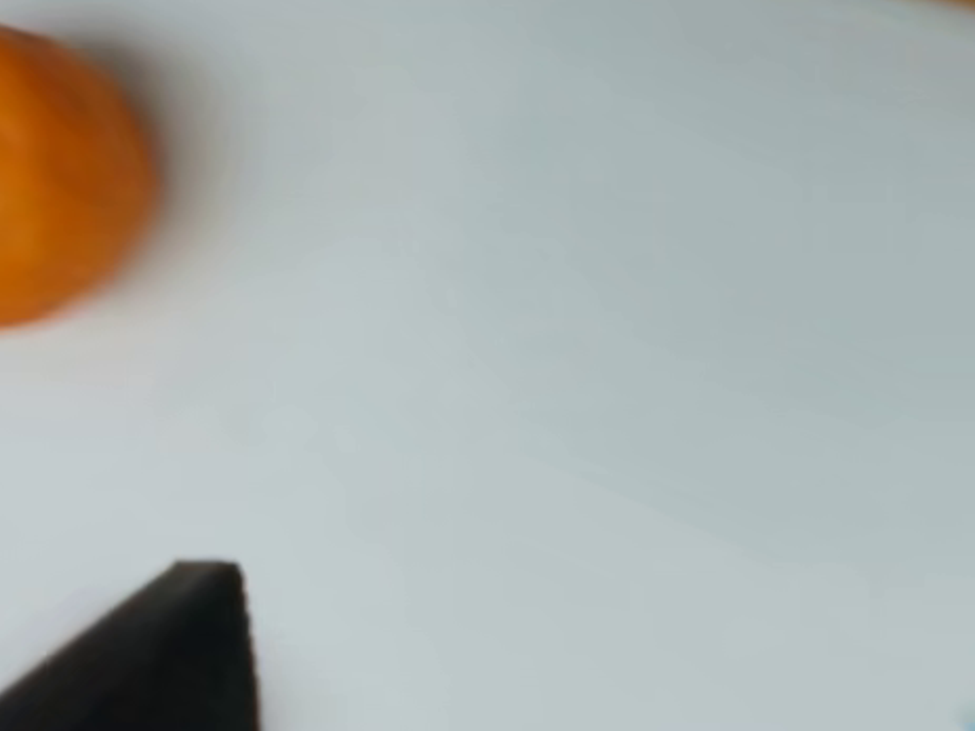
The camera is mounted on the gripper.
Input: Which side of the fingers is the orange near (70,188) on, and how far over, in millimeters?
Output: Left by 125 millimeters
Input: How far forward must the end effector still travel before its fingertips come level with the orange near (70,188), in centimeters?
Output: 17.2 centimeters
